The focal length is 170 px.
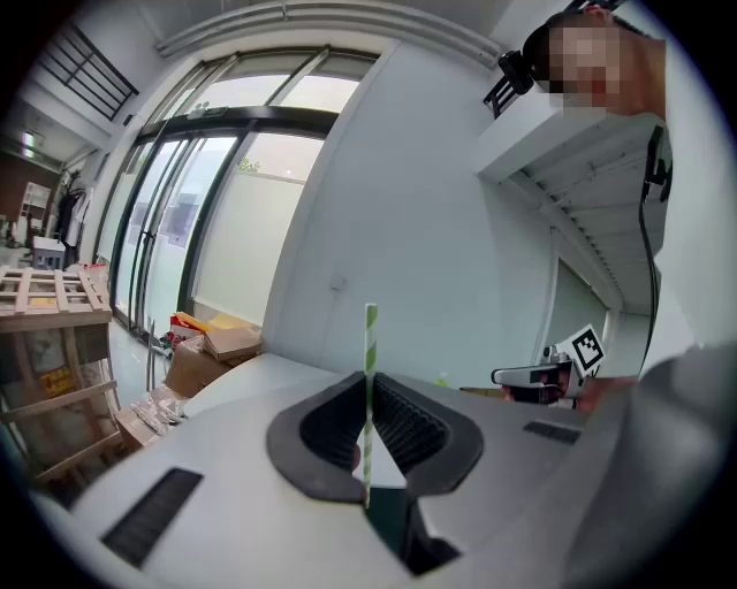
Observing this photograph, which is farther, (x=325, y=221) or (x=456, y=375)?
(x=456, y=375)

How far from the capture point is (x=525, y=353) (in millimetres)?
1216

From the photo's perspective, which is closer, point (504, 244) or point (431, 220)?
point (431, 220)

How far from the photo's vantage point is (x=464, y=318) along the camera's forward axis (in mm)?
1097

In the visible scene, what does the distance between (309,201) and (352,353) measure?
3.096ft

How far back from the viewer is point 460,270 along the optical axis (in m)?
1.084

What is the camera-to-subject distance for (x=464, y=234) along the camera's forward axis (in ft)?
3.563

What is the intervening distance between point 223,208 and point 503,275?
234.5cm

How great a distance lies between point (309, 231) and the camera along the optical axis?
37.37 inches

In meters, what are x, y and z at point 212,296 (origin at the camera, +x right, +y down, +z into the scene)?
(-1.269, 0.028, 1.134)

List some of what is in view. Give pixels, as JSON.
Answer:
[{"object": "green-and-white striped straw", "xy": [371, 335]}]

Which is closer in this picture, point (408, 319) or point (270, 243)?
point (408, 319)

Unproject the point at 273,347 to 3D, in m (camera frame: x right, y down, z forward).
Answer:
(-0.553, 0.323, 0.915)

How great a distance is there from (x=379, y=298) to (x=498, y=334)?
39.20 inches

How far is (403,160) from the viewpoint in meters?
1.019

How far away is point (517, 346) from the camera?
1.193 metres

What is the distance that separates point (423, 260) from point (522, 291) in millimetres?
984

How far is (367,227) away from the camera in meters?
0.995
